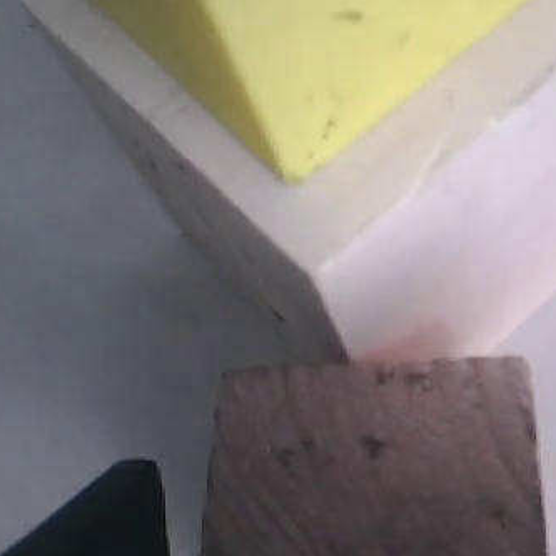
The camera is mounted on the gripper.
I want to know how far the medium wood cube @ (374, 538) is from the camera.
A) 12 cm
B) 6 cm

A) 12 cm

